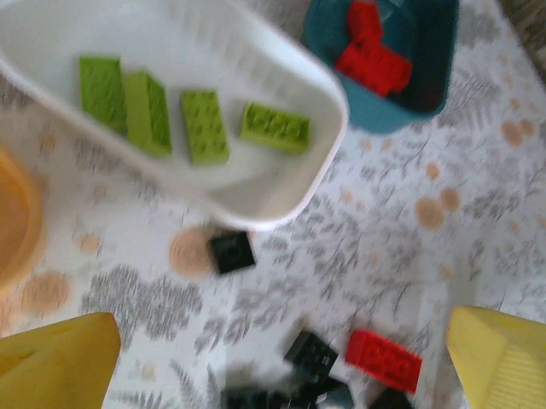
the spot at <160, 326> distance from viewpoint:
250 mm
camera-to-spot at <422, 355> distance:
321 mm
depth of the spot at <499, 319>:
80 mm
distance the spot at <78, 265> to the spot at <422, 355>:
316 mm
